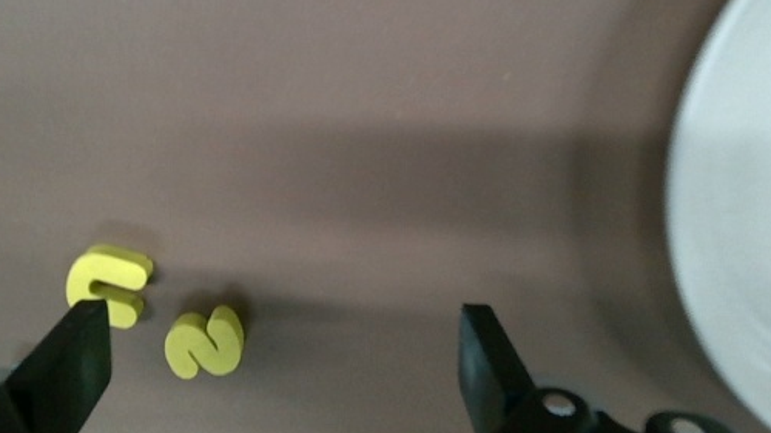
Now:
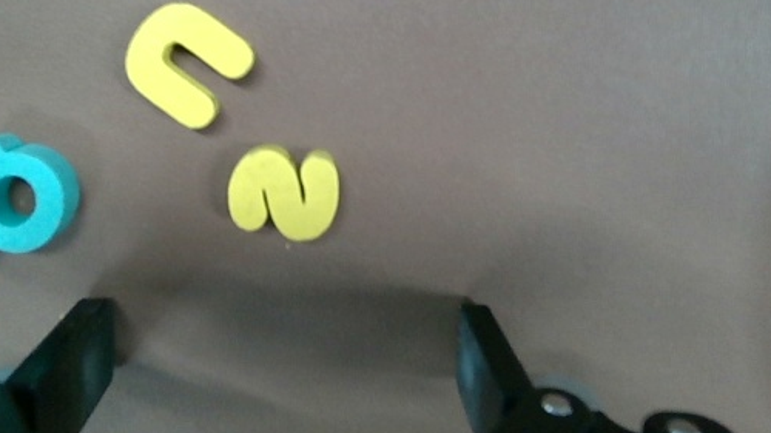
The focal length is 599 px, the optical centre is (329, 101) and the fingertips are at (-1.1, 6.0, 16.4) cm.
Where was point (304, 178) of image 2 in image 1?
[211, 335]
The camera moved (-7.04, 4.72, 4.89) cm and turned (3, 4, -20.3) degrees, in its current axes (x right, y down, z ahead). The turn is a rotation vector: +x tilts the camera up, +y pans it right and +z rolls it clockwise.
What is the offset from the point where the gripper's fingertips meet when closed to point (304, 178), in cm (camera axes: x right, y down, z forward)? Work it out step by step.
Same point in image 1: (211, 335)
Lens distortion: small
Corrected for the turn = (211, 335) rotated by (-3, -4, 20.3) degrees = (82, 311)
Shift in x = 82 - 304 = -222 px
Pixels from centre = 82 - 329 = -247 px
Depth = (focal length * move right - pixels from centre * move ahead) / shift = (599 * (-7.04) - (-247) * 4.89) / (-222) = (-4216.96 - (-1207.83)) / (-222) = -3009.13 / (-222) = 13.6 cm
Right of the camera = (x - centre x) * depth / focal length = (304 - 329) * 13.6 / 599 = -0.6 cm
Down from the camera = (y - centre y) * depth / focal length = (178 - 101) * 13.6 / 599 = 1.7 cm
From the fingertips = (right, down, depth) - fingertips = (-0.6, 1.7, 13.6) - (-1.1, 6.0, 16.4) = (0.5, -4.3, -2.8) cm
Between the fingers? no
